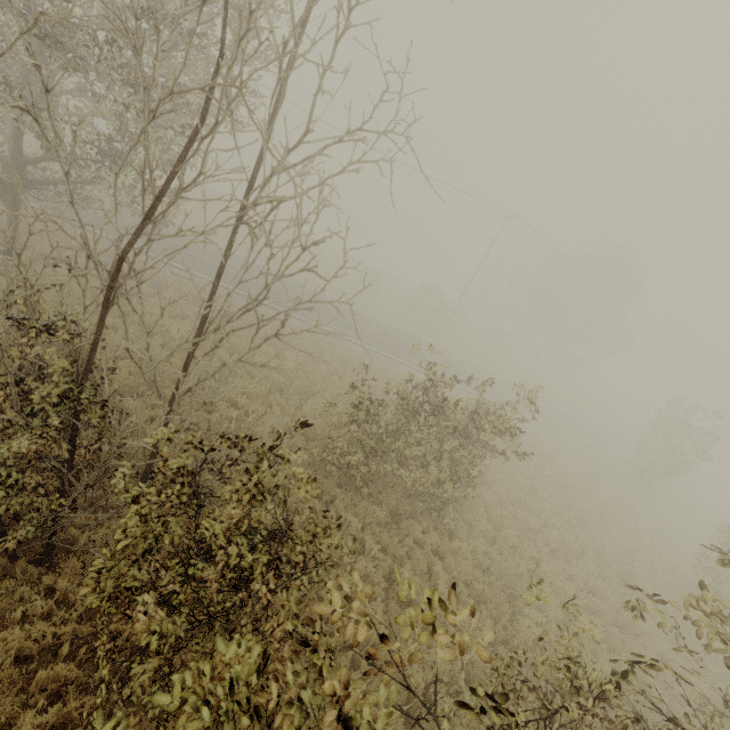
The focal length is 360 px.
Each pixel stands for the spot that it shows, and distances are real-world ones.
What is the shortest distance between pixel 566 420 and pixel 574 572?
61.7 feet

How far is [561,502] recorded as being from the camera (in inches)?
629

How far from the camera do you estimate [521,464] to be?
1756cm

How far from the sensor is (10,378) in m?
3.96

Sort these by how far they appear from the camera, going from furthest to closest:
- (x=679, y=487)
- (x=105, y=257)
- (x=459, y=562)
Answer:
1. (x=679, y=487)
2. (x=105, y=257)
3. (x=459, y=562)

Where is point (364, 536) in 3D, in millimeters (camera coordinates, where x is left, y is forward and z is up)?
(14, 9219, -4336)

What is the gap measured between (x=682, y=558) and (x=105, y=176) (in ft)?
88.6

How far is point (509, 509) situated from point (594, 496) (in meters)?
7.36

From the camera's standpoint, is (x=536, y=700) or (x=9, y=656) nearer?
(x=9, y=656)

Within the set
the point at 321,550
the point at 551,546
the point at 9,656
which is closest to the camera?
the point at 321,550

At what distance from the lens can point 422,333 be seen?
3186cm

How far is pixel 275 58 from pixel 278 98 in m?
1.38

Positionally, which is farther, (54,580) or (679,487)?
(679,487)

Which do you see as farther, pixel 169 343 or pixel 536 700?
pixel 169 343

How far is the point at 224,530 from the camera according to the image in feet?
11.7

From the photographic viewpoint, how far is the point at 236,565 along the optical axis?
374 centimetres

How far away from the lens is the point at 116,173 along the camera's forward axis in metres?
3.26

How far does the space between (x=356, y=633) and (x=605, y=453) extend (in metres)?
30.3
